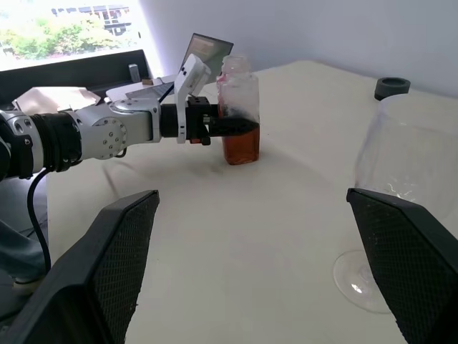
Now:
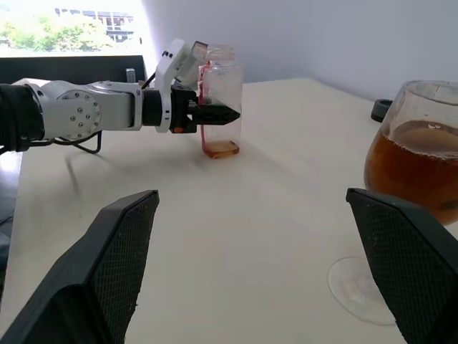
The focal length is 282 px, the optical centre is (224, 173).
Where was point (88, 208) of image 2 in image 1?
hidden
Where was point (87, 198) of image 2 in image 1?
hidden
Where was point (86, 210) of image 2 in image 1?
hidden
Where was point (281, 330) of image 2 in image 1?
[292, 323]
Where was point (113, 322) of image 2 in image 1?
on the gripper
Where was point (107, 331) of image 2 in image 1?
on the gripper
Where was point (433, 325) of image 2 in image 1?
on the gripper
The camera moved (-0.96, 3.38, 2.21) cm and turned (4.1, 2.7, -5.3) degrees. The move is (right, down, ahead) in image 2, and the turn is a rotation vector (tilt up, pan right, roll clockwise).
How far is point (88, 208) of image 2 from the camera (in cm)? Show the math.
Match in image 1: hidden, so can't triangulate
Depth ≈ 34.7 cm
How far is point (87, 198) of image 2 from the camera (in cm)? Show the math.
Match in image 1: hidden, so can't triangulate
Depth ≈ 36.1 cm
